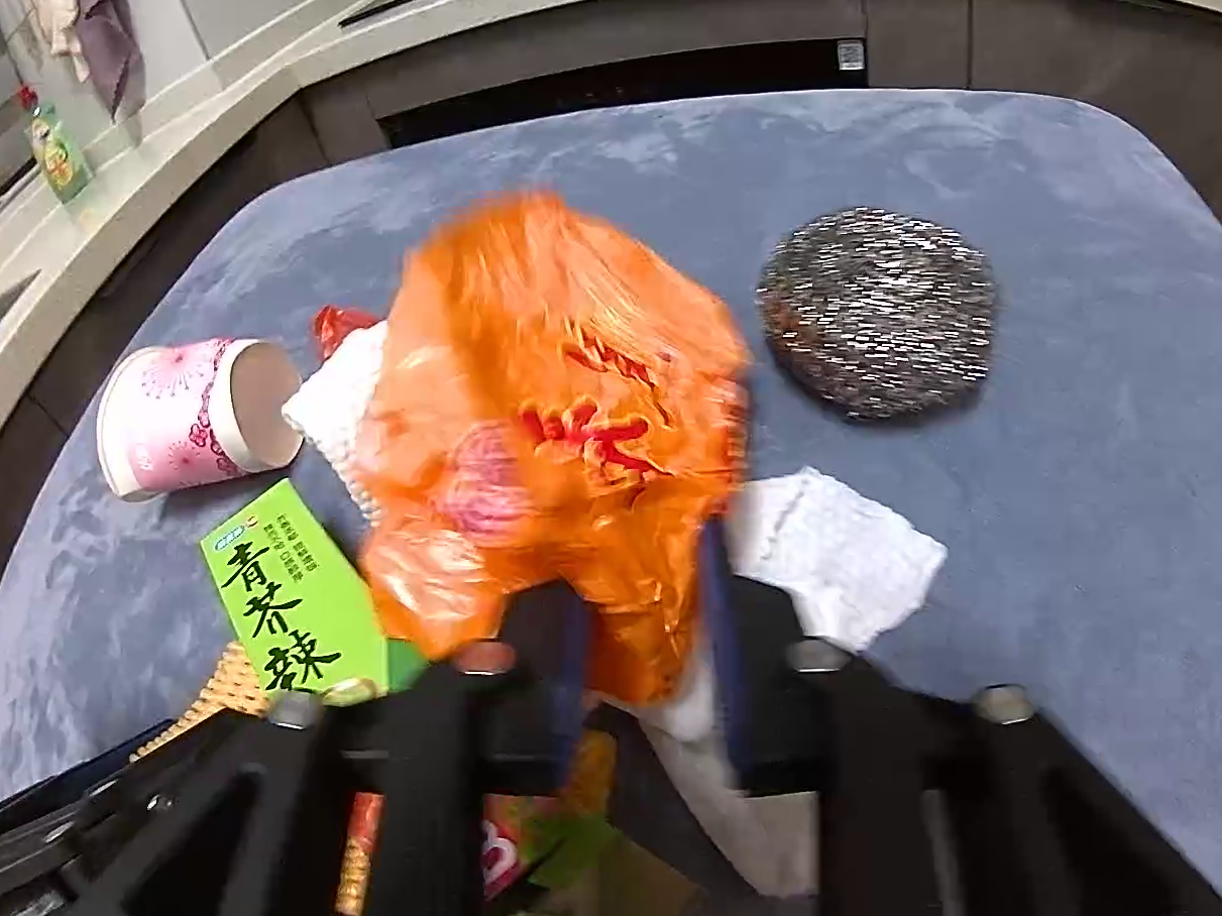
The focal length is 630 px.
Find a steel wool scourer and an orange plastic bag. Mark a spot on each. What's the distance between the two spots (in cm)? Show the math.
Steel wool scourer: pixel (880, 313), depth ≈ 17.2 cm
Orange plastic bag: pixel (547, 404), depth ≈ 12.1 cm
Gap across the image ≈ 9.0 cm
Depth gap = 17.2 - 12.1 = 5.1 cm
Total distance = √(gap across the image² + depth gap²) = √(9.0² + 5.1²) = 10.3 cm
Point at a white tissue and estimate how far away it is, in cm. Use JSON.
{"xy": [835, 565], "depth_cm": 15.6}
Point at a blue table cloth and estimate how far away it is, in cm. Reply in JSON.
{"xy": [1152, 514], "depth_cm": 14.0}
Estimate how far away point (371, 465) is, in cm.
11.7
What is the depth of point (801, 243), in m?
0.193
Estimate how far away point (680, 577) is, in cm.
11.2
